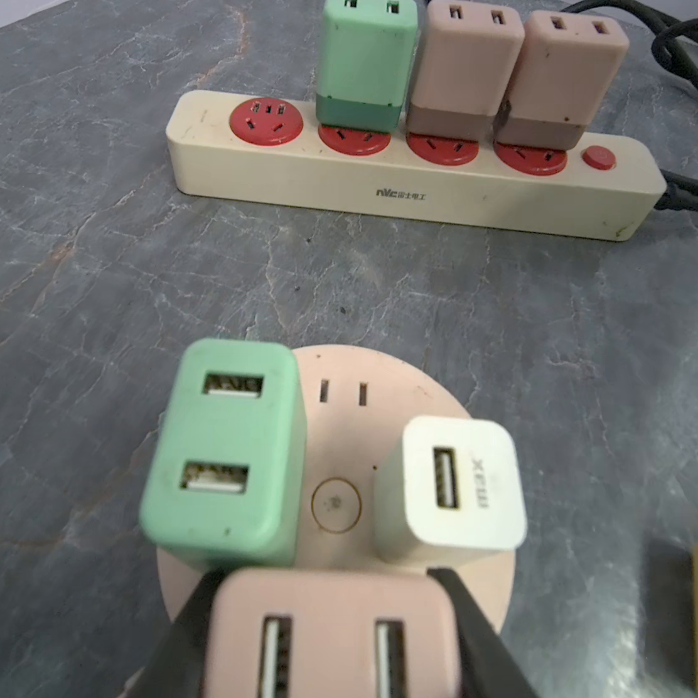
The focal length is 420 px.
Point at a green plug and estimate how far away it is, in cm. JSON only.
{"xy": [370, 24], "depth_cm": 17.4}
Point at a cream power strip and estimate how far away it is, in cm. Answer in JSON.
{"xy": [595, 199], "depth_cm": 20.8}
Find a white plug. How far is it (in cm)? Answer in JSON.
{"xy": [449, 513], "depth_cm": 7.4}
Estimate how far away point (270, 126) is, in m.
0.209
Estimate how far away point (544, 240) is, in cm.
22.3
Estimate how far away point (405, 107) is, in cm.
21.1
